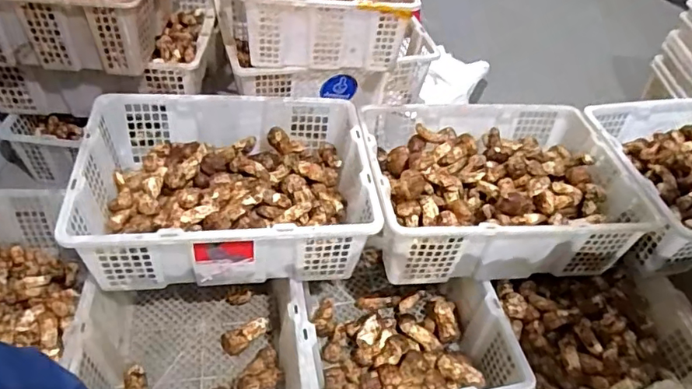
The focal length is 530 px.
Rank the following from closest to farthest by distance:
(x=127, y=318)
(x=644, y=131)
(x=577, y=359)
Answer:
(x=577, y=359)
(x=127, y=318)
(x=644, y=131)

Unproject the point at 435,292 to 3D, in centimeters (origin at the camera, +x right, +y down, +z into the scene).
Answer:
(18.5, 20.5, 110.8)

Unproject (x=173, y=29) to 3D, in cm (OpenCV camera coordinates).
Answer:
(-38.8, -37.0, 119.8)

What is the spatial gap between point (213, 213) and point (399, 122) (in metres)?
0.423

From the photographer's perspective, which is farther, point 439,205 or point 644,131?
point 644,131

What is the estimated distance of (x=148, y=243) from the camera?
0.754 metres

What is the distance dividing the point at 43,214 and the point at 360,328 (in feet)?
2.170

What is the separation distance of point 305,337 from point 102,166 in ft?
1.466

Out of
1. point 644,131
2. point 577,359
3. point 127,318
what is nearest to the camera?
point 577,359

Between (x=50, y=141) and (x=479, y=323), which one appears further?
(x=50, y=141)

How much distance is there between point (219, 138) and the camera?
105.5cm

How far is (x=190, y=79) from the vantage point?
3.695ft

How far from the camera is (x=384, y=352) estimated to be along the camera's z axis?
98.5cm

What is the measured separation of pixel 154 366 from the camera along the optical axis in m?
0.959

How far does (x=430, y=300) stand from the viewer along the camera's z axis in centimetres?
109.9

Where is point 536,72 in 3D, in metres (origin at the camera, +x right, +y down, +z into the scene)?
(0.784, -0.500, 2.185)

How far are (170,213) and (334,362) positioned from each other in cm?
40.0

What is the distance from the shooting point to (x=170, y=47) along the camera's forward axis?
115.2 cm

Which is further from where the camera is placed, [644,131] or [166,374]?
[644,131]

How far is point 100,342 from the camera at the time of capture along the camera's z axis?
86.7 cm

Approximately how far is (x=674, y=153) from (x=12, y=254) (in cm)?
133.2

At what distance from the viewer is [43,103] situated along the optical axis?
1.117 meters

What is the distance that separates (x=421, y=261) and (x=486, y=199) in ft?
0.714
